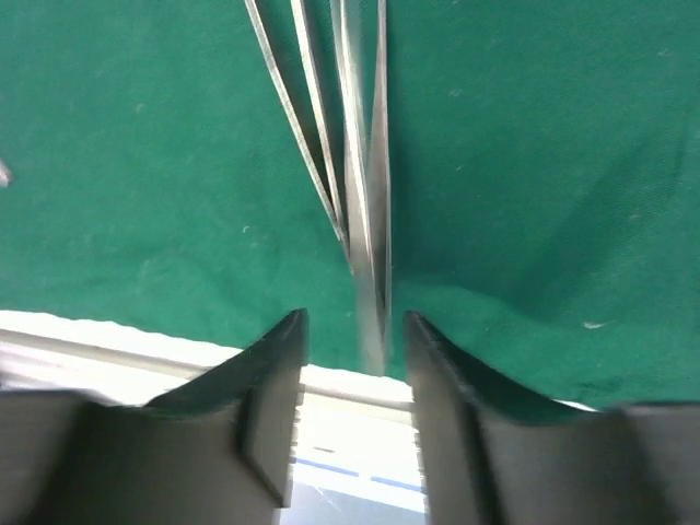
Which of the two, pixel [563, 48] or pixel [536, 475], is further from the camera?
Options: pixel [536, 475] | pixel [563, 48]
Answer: pixel [563, 48]
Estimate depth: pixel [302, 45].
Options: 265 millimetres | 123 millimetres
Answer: 123 millimetres
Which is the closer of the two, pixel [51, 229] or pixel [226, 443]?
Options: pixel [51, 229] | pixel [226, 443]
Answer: pixel [226, 443]
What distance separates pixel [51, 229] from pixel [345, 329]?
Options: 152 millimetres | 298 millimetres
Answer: 152 millimetres
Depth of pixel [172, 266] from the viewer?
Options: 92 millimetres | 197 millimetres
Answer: 197 millimetres
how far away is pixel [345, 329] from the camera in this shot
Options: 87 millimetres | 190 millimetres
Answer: 190 millimetres
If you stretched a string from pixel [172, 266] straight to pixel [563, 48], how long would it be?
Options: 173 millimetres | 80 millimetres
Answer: 173 millimetres
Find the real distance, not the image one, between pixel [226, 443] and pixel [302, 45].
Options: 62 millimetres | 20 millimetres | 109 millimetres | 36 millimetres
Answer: 109 millimetres
